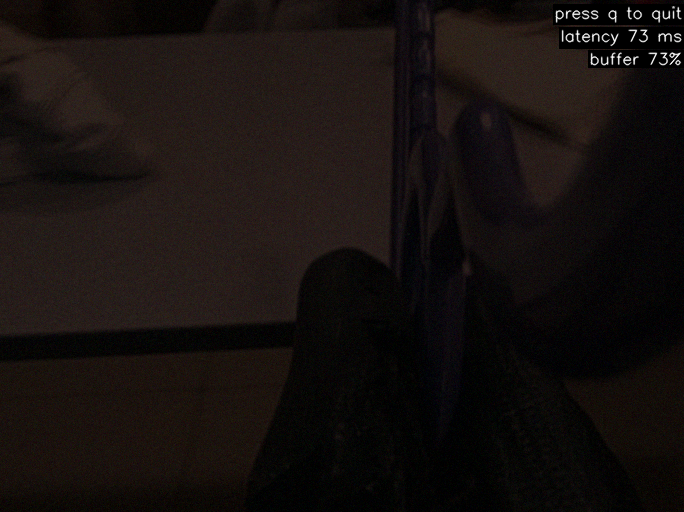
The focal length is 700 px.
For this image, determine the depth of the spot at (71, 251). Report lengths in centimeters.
41.8 cm
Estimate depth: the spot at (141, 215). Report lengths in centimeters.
45.7 cm
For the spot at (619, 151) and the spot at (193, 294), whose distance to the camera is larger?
the spot at (193, 294)
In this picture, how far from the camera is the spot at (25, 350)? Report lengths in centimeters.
33.9 cm
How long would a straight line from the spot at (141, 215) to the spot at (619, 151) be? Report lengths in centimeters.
43.5 cm
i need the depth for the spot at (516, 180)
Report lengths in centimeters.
6.2 cm
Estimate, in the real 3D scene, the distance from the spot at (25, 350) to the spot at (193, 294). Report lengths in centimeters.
8.3 cm
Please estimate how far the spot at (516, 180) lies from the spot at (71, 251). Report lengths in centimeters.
39.6 cm
